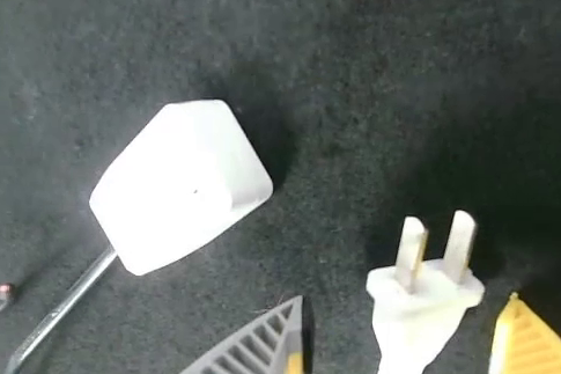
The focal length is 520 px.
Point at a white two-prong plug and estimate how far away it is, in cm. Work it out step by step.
Position in the image: (421, 297)
Endpoints: (367, 275), (453, 332)
Size in pixels = sqrt((453 - 367)**2 + (332 - 275)**2) = 103 px
Actual size ~ 2.5 cm
Depth = focal length * actual size / size in pixels = 520 * 2.5 / 103 = 12.6 cm
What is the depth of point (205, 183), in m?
0.136
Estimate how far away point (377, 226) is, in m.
0.135
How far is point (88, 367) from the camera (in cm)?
20.1
